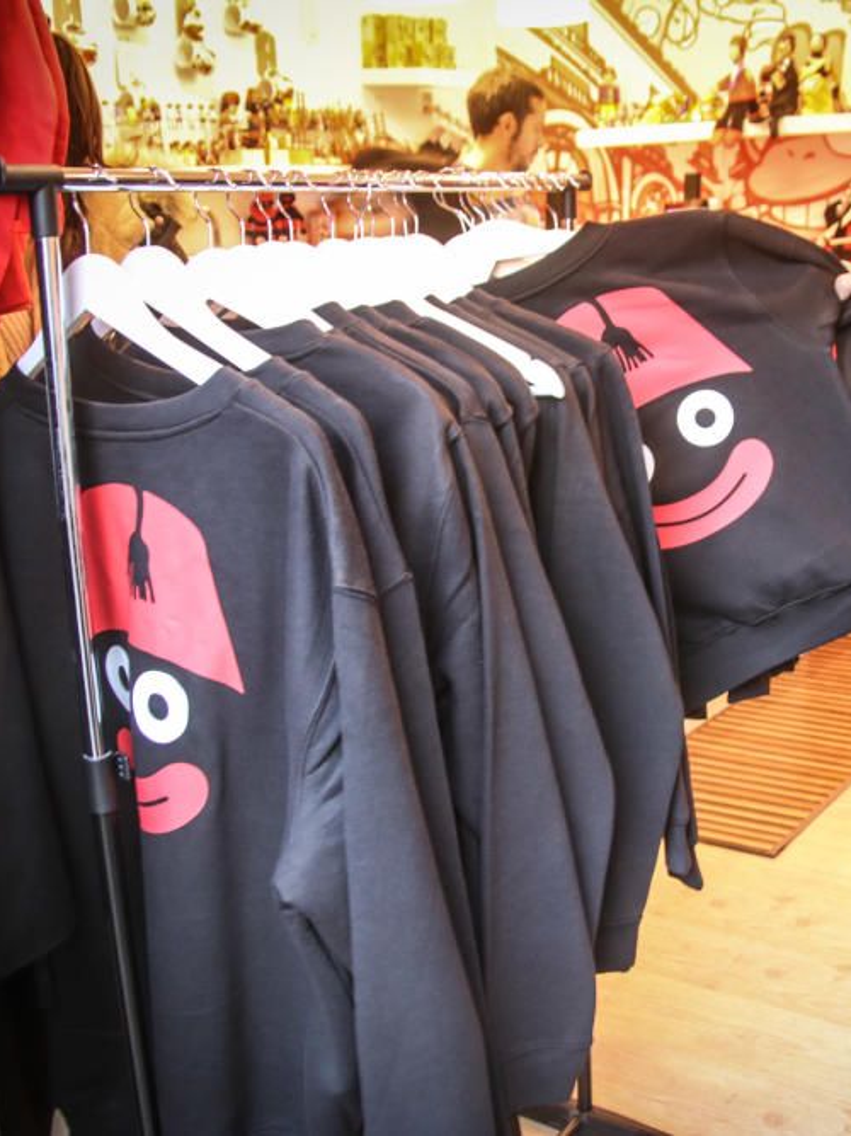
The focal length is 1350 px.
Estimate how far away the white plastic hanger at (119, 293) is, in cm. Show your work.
Opposite edges: (17, 364), (222, 366)
Actual size ≈ 19.6 cm
Size in pixels = sqrt((222 - 17)^2 + (366 - 364)^2) = 205 px
Depth = focal length * actual size / size in pixels = 1350 * 19.6 / 205 = 129.1 cm
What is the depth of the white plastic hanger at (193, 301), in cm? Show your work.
Opposite edges: (136, 251), (259, 369)
Actual size ≈ 16.5 cm
Size in pixels = sqrt((259 - 136)^2 + (369 - 251)^2) = 170 px
Depth = focal length * actual size / size in pixels = 1350 * 16.5 / 170 = 131.0 cm
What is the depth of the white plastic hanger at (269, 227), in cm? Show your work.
Opposite edges: (258, 172), (258, 327)
Actual size ≈ 16.0 cm
Size in pixels = 327 - 172 = 155 px
Depth = focal length * actual size / size in pixels = 1350 * 16.0 / 155 = 139.4 cm
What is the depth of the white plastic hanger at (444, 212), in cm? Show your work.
Opposite edges: (406, 152), (535, 396)
Actual size ≈ 31.2 cm
Size in pixels = sqrt((535 - 406)^2 + (396 - 152)^2) = 276 px
Depth = focal length * actual size / size in pixels = 1350 * 31.2 / 276 = 152.6 cm
